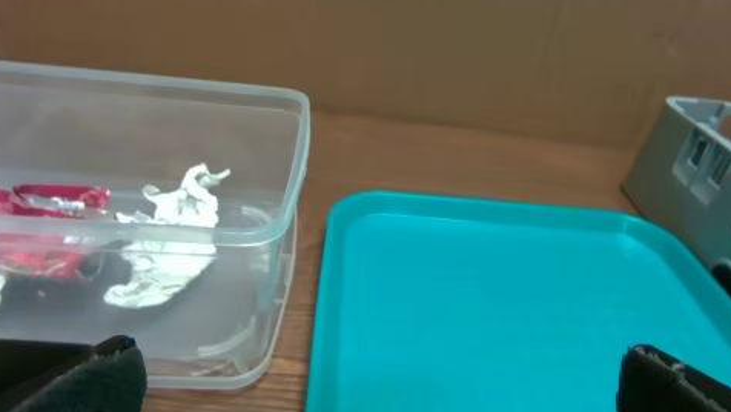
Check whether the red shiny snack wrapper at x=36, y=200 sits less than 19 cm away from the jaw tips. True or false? false
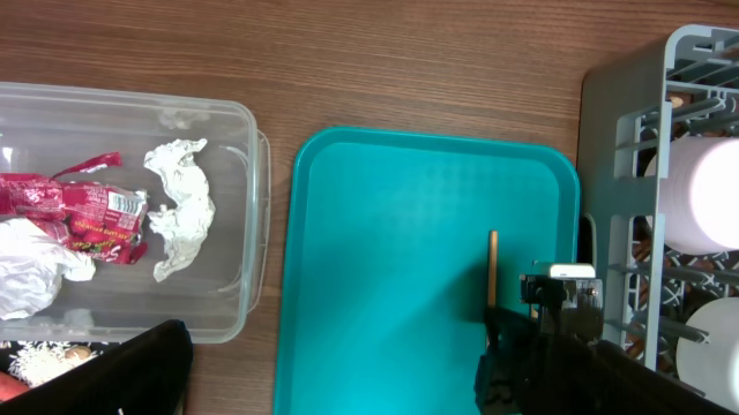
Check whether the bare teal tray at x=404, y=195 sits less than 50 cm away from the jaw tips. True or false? true
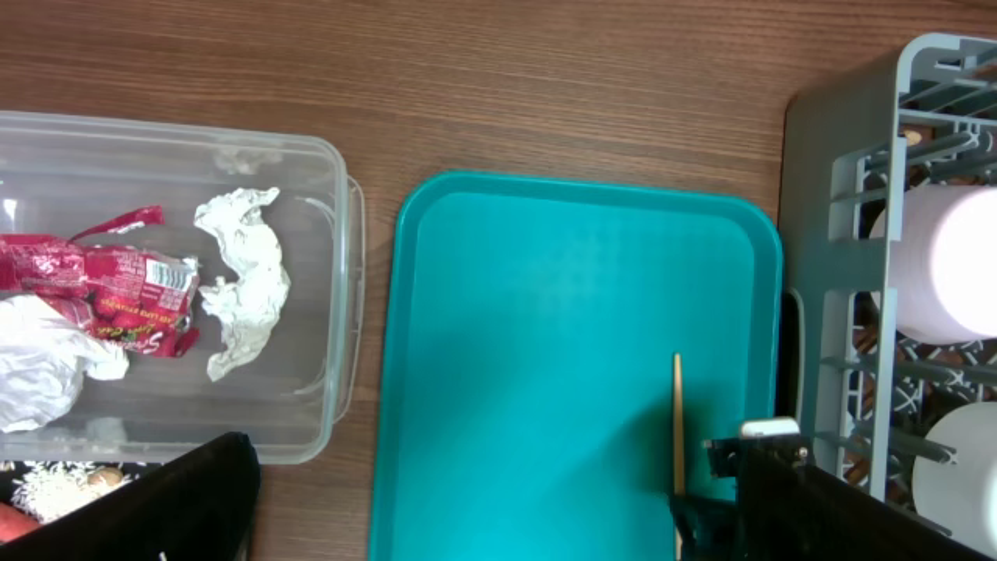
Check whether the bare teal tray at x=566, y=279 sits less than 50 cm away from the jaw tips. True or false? true
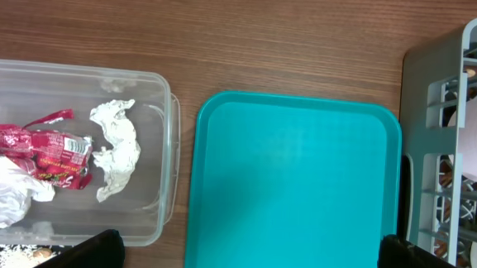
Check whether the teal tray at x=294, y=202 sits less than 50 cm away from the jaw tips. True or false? true
